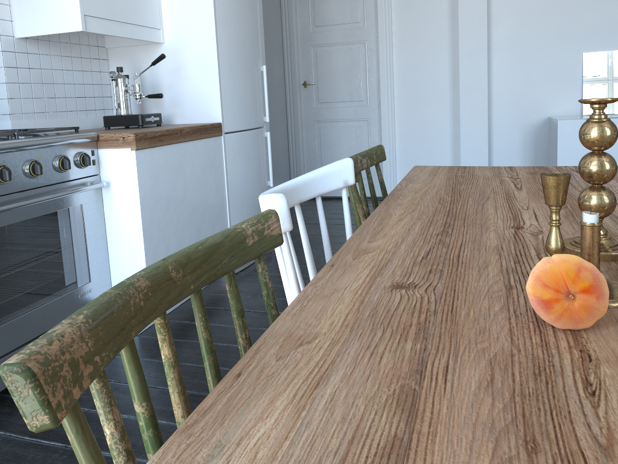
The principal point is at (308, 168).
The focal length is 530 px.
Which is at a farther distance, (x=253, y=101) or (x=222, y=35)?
(x=253, y=101)

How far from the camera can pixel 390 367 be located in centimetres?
52

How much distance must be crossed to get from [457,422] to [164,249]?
2118 millimetres

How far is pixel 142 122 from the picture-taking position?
2678 mm

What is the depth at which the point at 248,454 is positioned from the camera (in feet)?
1.31

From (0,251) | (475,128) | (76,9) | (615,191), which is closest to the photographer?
(615,191)

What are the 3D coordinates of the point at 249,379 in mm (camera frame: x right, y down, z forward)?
(-57, 200, 506)

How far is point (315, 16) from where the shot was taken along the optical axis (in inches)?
198

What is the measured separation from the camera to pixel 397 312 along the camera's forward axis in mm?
651

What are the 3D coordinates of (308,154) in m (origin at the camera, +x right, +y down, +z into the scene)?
(-0.01, -0.14, 5.24)

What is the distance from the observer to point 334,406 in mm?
458

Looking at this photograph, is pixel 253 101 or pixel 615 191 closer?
pixel 615 191

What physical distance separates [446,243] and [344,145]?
4.19 meters

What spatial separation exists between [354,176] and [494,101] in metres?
3.75

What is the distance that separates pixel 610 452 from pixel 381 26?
15.2ft

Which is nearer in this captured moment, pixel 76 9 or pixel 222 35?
pixel 76 9

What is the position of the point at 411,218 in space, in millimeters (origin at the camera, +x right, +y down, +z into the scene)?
(220, 106, 1134)

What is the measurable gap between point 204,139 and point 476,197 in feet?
5.65

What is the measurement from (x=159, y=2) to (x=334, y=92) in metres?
2.41

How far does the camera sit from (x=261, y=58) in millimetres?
3448

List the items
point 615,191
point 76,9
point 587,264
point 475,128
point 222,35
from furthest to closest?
point 475,128 → point 222,35 → point 76,9 → point 615,191 → point 587,264

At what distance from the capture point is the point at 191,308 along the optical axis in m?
2.59

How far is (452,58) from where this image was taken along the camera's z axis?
4653mm
